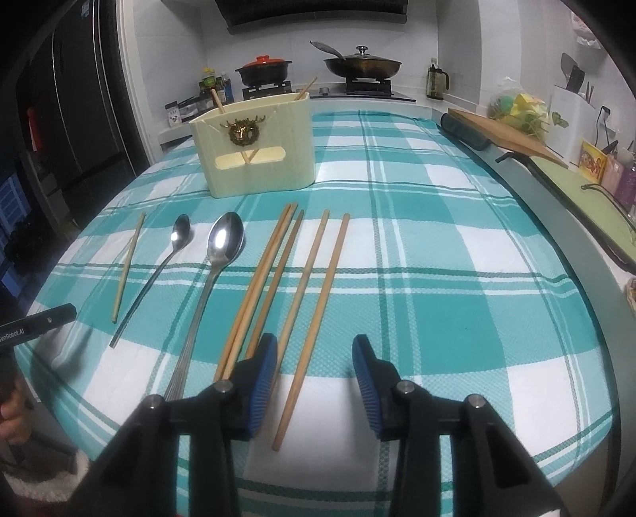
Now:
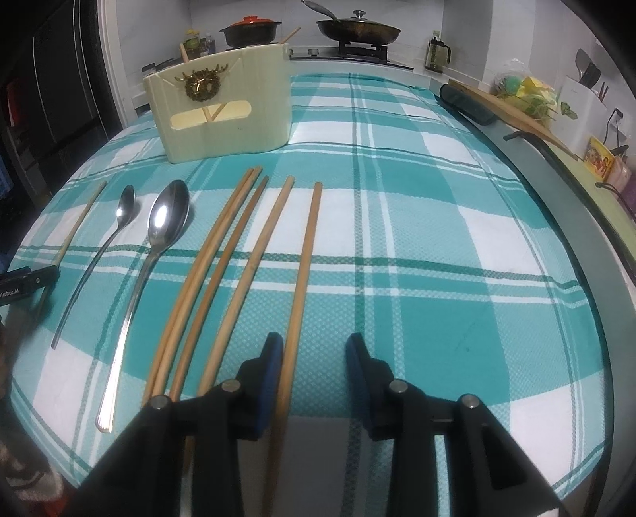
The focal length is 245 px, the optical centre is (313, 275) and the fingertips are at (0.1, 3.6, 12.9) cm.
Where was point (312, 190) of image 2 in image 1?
[341, 220]
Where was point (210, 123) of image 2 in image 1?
[249, 164]
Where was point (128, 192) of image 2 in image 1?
[183, 220]
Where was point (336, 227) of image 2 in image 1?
[362, 247]
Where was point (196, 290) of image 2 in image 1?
[257, 295]
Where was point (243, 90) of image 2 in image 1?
[279, 137]
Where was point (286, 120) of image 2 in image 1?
[312, 162]
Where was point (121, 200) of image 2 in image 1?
[176, 226]
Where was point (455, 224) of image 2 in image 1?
[454, 239]
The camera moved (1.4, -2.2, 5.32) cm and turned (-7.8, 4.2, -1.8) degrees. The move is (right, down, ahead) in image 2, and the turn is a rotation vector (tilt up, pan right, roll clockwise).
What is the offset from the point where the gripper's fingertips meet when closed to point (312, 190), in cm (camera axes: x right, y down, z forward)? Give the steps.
Same point in image 1: (341, 220)
Lens distortion: small
With the camera's turn undone = (341, 220) rotated by (7.8, -4.2, 1.8) degrees = (326, 185)
Parallax in x = 326 - 312 = 14 px
Pixels from centre = 326 - 313 = 13 px
Depth = (focal length * move right - pixels from centre * move ahead) / parallax = (245 * 1.4 - 13 * 5.32) / 14 = (343 - 69.16) / 14 = 273.84 / 14 = 19.6 cm
Right of the camera: about -0.1 cm
Down from the camera: about -7.1 cm
Offset = (right, down, depth) - fingertips = (-0.1, -7.1, 19.6) - (0.1, 3.6, 12.9) = (-0.2, -10.7, 6.7) cm
Between the fingers? no
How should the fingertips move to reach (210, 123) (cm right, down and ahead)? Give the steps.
Same point in image 1: (249, 164)
Lens distortion: too large to triangulate
Estimated depth: about 21.0 cm
Right of the camera: about -11.1 cm
Down from the camera: about -16.4 cm
Offset = (right, down, depth) - fingertips = (-11.1, -16.4, 21.0) - (0.1, 3.6, 12.9) = (-11.2, -20.0, 8.1) cm
Between the fingers? no
